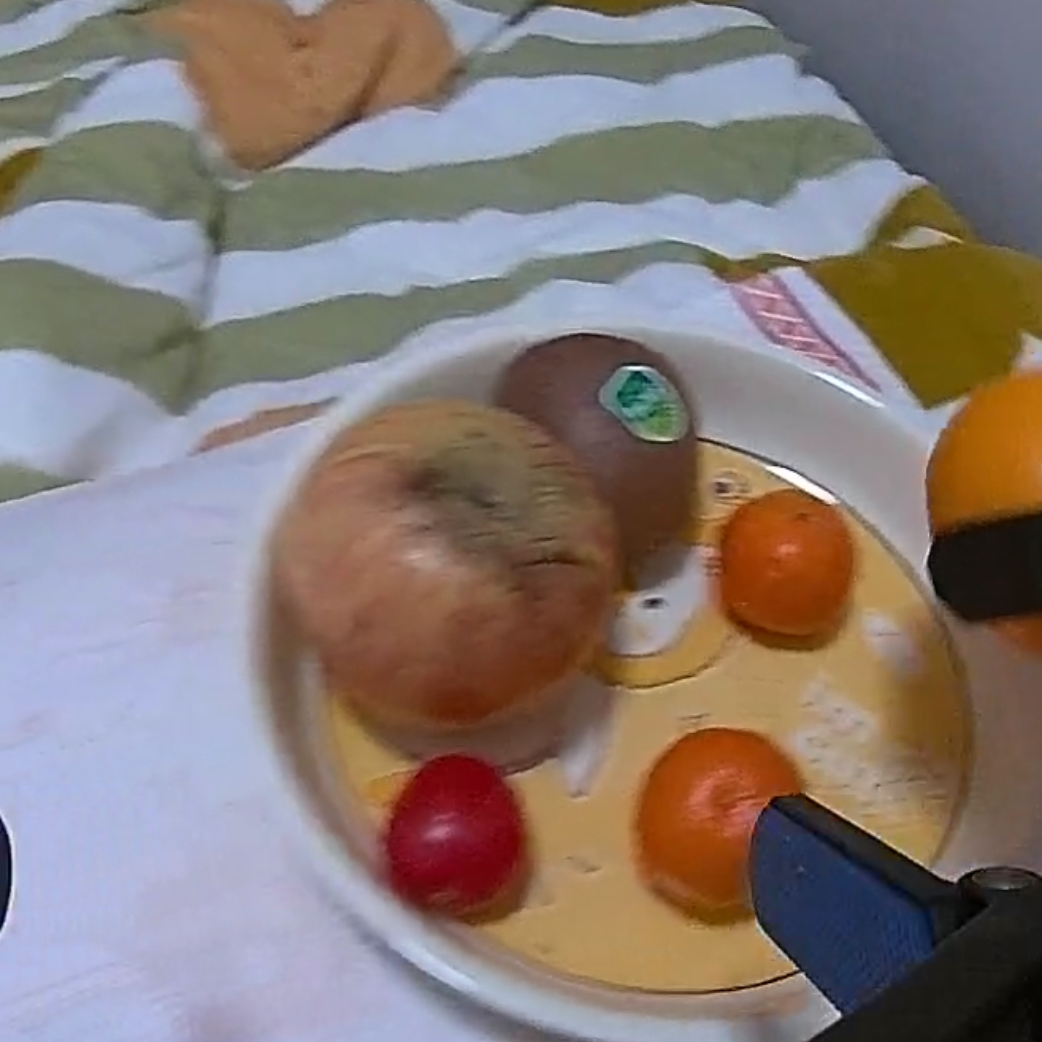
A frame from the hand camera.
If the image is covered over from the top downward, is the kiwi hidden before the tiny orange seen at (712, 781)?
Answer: yes
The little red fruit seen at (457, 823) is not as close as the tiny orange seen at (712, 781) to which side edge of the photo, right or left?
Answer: right
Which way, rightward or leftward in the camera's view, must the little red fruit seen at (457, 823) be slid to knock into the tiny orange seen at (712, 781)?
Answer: rightward
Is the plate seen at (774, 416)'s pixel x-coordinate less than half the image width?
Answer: no
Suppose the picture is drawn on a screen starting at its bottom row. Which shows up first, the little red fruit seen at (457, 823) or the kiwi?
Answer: the little red fruit
